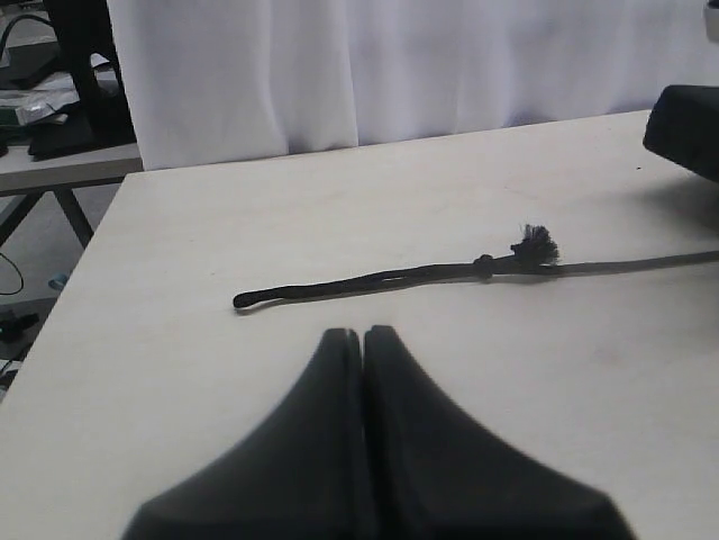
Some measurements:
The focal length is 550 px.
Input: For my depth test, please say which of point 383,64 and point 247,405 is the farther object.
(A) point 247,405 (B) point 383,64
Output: (B)
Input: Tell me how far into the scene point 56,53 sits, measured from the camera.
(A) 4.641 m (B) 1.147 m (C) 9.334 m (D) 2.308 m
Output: (B)
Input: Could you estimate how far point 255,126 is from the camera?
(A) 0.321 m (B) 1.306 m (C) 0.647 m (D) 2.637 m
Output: (C)
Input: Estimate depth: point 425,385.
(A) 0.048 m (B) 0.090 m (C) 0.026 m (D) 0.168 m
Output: (B)
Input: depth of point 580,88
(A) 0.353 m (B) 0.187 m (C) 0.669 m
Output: (C)
